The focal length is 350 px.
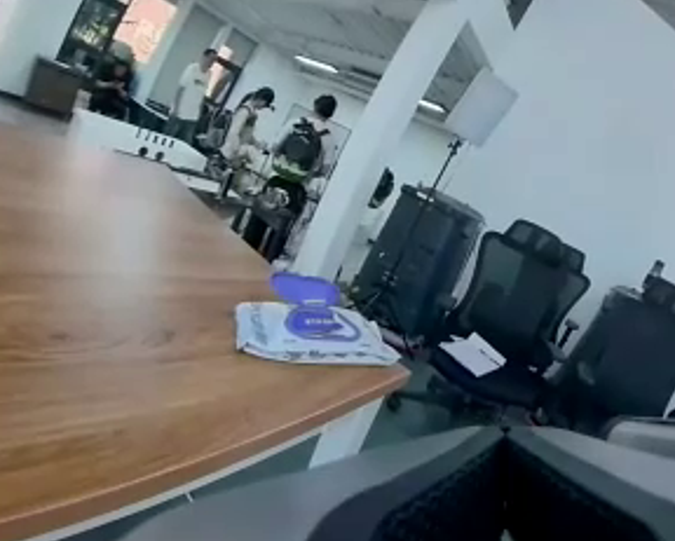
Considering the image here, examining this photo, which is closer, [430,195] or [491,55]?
[430,195]

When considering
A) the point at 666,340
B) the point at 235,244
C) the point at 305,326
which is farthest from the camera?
the point at 666,340

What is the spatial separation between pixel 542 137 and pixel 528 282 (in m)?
1.382

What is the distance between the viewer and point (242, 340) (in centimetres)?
47.2

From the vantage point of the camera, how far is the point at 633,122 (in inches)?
73.04

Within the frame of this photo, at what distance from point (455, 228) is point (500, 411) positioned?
119.1 centimetres

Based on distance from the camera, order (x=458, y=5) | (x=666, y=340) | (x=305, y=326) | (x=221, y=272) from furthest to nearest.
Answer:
(x=458, y=5), (x=666, y=340), (x=221, y=272), (x=305, y=326)

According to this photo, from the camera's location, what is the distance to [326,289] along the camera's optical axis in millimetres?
619

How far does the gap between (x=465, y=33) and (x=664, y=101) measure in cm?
172.9

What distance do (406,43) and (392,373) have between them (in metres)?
2.516

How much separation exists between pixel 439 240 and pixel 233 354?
1.947m

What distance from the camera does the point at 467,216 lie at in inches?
86.49

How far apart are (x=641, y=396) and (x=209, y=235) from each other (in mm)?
1890

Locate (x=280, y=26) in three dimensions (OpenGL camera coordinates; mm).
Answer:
(-1118, 3537, -4986)

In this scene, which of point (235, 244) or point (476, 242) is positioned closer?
point (235, 244)

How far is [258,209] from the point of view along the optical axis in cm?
232.2

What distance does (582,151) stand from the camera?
6.892 ft

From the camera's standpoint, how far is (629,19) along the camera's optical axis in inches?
73.15

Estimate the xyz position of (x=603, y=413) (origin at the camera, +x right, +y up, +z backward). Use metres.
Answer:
(1.180, -0.728, -1.289)

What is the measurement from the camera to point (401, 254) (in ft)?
7.353

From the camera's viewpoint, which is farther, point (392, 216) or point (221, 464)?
point (392, 216)

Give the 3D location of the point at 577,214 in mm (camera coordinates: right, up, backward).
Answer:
(1673, 410, -2106)

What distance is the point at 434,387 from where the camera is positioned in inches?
79.52
